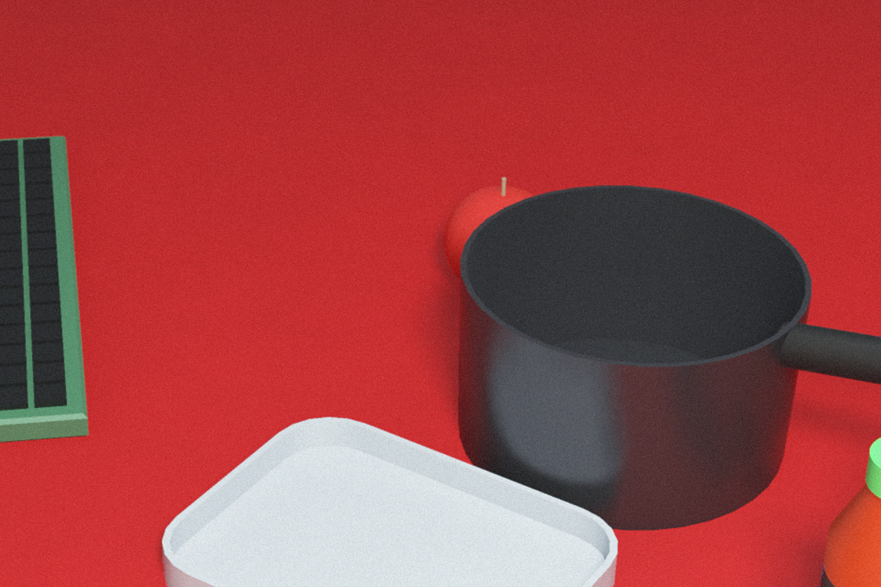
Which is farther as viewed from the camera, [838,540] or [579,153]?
[579,153]

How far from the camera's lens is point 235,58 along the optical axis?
58.07 inches

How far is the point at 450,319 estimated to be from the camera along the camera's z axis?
3.957 feet

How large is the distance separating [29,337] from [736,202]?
43.6cm

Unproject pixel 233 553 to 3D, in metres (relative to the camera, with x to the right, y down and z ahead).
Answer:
(-0.096, 0.120, 1.023)

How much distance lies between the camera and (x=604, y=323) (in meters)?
1.182

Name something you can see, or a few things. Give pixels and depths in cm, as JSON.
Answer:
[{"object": "pot", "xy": [640, 309], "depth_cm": 117.7}]

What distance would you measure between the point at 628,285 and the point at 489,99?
0.980 ft

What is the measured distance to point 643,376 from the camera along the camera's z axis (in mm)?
1003

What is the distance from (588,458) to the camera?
1.033 metres

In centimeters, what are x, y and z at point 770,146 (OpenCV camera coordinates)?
(20.7, -9.3, 139.1)

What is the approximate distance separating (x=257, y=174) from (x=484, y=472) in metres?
0.348

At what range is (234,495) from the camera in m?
1.055

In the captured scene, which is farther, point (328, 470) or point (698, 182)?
point (698, 182)

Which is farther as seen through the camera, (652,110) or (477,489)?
(652,110)

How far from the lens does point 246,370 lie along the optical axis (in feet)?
3.799

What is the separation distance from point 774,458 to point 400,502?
183mm

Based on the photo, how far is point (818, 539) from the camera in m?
1.050
